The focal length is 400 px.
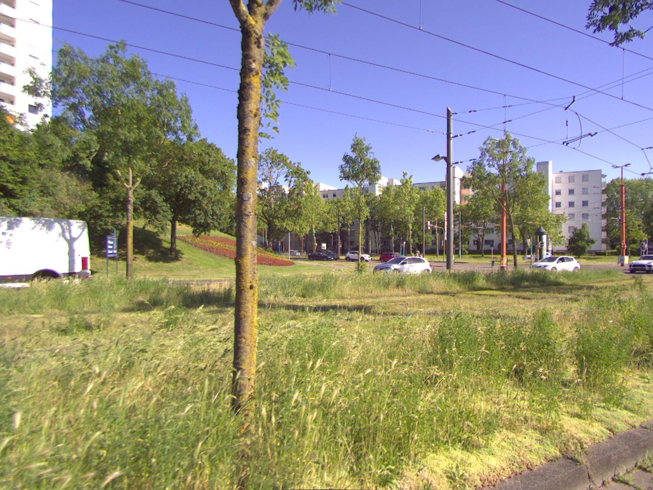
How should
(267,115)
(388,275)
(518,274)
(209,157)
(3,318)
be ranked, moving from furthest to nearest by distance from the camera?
(209,157)
(518,274)
(388,275)
(3,318)
(267,115)

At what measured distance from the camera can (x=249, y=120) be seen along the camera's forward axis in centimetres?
262

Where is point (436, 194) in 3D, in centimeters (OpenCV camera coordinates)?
(2021, -894, 7424)

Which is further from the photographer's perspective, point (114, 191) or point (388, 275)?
point (114, 191)

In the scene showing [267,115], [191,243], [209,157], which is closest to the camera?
[267,115]

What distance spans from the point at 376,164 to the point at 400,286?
20.5ft

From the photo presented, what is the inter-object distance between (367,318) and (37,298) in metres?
6.81

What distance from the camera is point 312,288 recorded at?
38.1 feet

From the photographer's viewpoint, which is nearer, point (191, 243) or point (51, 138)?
point (51, 138)

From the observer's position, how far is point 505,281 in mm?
15524

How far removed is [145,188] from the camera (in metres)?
24.0

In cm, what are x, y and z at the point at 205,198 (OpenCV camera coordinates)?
(-849, -312, 2835)

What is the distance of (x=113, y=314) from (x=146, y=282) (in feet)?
16.8

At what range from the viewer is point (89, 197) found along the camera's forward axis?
29.0m

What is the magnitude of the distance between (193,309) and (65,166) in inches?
1154

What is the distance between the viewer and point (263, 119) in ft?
8.71

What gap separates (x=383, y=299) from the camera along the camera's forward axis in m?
10.3

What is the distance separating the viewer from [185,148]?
46.6 ft

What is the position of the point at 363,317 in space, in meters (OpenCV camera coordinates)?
(0.70, 1.33, 7.69)

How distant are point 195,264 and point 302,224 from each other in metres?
17.5

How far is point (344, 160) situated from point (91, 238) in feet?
33.4

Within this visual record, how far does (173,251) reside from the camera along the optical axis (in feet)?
92.2

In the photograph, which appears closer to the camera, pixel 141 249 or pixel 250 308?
pixel 250 308
